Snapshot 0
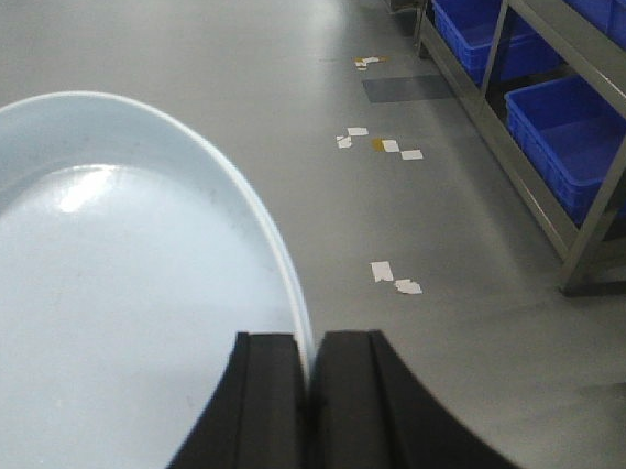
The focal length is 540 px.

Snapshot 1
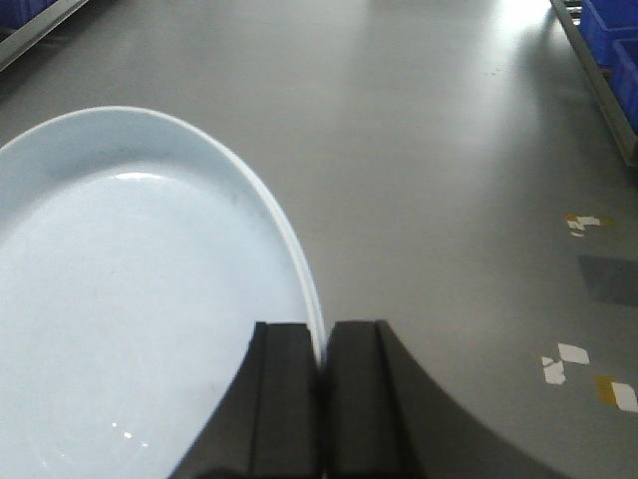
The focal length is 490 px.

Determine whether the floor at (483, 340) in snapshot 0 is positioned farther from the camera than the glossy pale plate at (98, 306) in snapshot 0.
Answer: yes
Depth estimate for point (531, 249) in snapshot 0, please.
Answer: 150.6cm, roughly.
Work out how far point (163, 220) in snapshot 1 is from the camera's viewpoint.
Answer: Around 17.6cm.
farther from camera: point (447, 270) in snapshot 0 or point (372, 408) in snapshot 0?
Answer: Farther: point (447, 270) in snapshot 0
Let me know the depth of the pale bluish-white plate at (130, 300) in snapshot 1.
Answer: 17.5cm or so.
